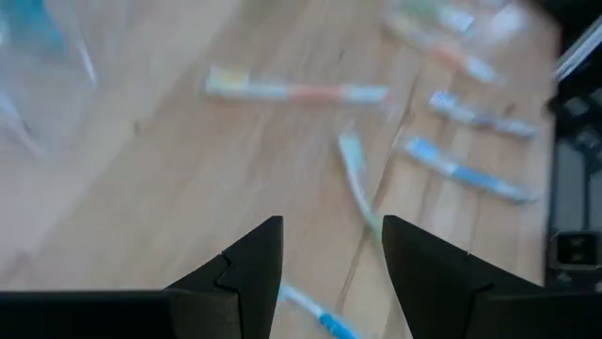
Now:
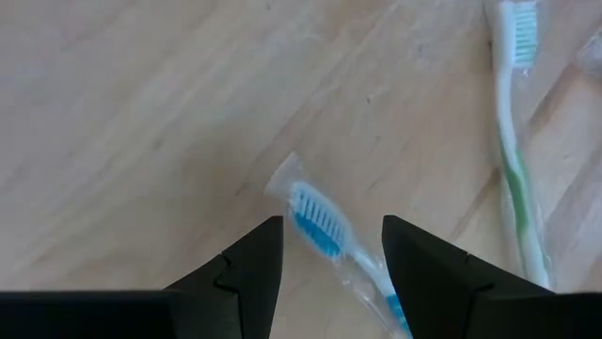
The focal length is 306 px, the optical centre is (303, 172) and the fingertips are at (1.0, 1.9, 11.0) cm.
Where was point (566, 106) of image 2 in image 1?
[395, 179]
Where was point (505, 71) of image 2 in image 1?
[350, 172]
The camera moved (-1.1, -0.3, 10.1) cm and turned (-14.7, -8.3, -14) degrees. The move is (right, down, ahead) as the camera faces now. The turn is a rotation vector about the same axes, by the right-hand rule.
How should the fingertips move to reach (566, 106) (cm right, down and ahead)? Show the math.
In image 1: (395, 179)
Lens distortion: small
With the camera's turn undone = (395, 179) rotated by (14.7, 8.3, 14) degrees = (453, 128)
Shift in x = 453 - 566 = -113 px
Pixels from centre = 453 - 303 = 150 px
Depth = (focal length × move right - pixels from centre × move ahead) / shift = (306 × (-1.1) - 150 × 10.1) / (-113) = (-336.6 - 1515) / (-113) = -1851.6 / (-113) = 16.4 cm
Right of the camera ≈ 14.3 cm
Down from the camera ≈ -3.6 cm
Offset = (right, down, depth) - fingertips = (14.3, -3.6, 16.4) - (1.0, 1.9, 11.0) = (13.3, -5.5, 5.4) cm
Between the fingers? no
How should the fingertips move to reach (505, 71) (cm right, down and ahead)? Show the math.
In image 1: (350, 172)
Lens distortion: small
With the camera's turn undone = (350, 172) rotated by (14.7, 8.3, 14) degrees = (407, 109)
Shift in x = 407 - 505 = -98 px
Pixels from centre = 407 - 303 = 104 px
Depth = (focal length × move right - pixels from centre × move ahead) / shift = (306 × (-1.1) - 104 × 10.1) / (-98) = (-336.6 - 1050.4) / (-98) = -1387 / (-98) = 14.2 cm
Right of the camera ≈ 9.5 cm
Down from the camera ≈ -4.8 cm
Offset = (right, down, depth) - fingertips = (9.5, -4.8, 14.2) - (1.0, 1.9, 11.0) = (8.5, -6.7, 3.2) cm
Between the fingers? no
